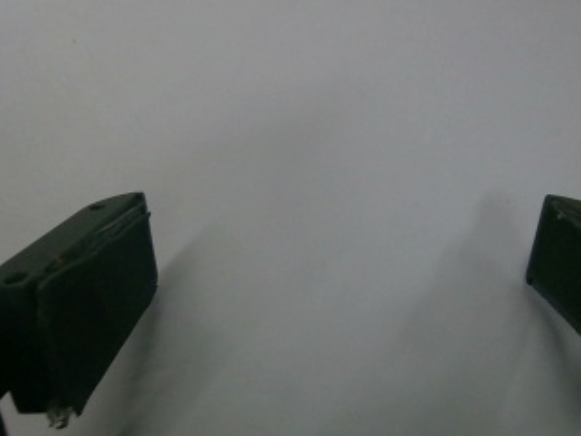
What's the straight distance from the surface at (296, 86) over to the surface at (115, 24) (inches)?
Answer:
3.1 inches
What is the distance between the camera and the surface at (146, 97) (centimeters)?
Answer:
13.7 centimeters
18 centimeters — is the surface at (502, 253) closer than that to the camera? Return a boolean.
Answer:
true
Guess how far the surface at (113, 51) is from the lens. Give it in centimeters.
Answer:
14.8 centimeters
